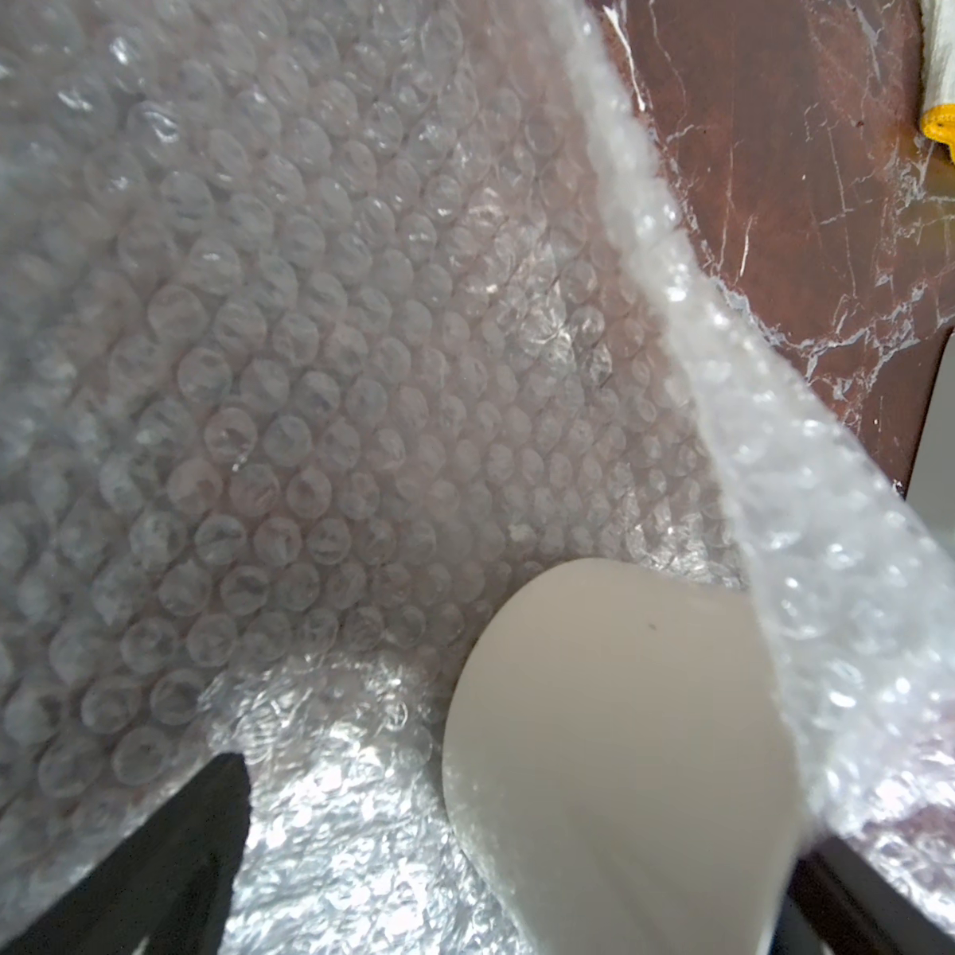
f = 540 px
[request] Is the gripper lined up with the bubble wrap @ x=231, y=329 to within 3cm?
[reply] Nope
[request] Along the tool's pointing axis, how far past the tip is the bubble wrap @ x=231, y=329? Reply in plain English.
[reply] Approximately 4.4cm.
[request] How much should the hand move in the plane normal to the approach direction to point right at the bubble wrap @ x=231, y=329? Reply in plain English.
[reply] Shift 4.9cm to the left and 6.4cm up.
